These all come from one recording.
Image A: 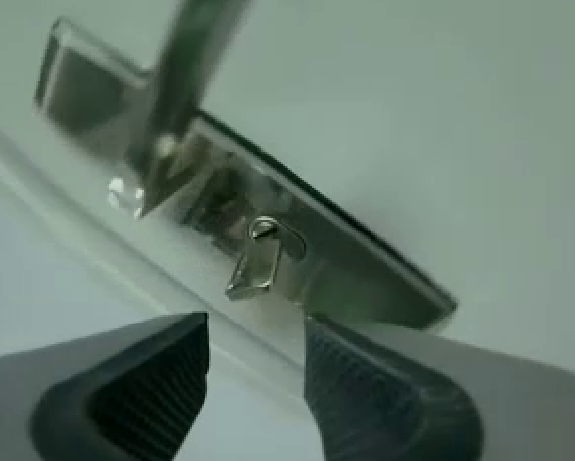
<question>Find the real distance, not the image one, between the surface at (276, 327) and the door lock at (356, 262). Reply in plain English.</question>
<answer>Just about 7.9 cm.</answer>
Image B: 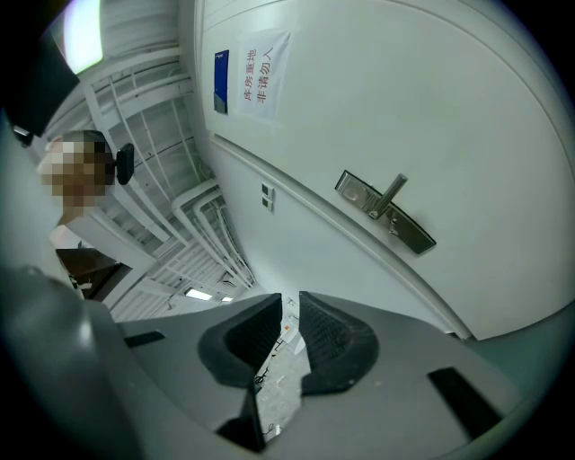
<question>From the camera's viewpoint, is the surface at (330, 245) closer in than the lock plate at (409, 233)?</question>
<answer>no</answer>
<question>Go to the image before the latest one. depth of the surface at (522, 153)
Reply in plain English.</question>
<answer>It's about 14.7 cm away.</answer>
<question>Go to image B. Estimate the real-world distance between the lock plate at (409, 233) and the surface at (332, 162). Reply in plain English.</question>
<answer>Straight line: 33.3 cm.</answer>
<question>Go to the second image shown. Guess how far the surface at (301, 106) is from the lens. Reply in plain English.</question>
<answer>I'd estimate 34.6 cm.</answer>
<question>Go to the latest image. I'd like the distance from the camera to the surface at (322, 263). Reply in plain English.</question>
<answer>It's 91.8 cm away.</answer>
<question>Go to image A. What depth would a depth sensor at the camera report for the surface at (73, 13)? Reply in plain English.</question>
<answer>Maybe 13.0 cm.</answer>
